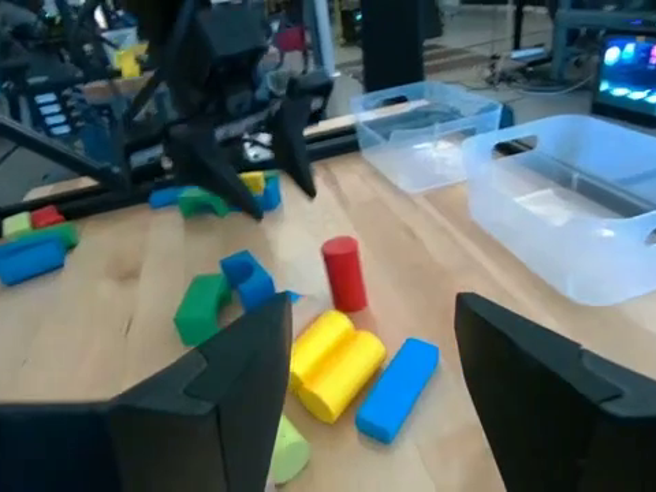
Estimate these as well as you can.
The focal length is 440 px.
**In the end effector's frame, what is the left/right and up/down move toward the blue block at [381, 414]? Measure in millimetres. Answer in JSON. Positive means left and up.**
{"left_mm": -21, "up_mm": -135}

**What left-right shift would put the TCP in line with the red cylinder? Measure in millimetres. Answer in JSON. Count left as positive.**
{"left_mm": 3}

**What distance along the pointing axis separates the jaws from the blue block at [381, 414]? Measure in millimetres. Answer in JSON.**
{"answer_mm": 120}

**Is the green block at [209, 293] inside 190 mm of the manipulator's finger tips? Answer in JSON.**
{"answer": false}

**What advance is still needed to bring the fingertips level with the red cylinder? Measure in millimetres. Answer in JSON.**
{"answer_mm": 226}

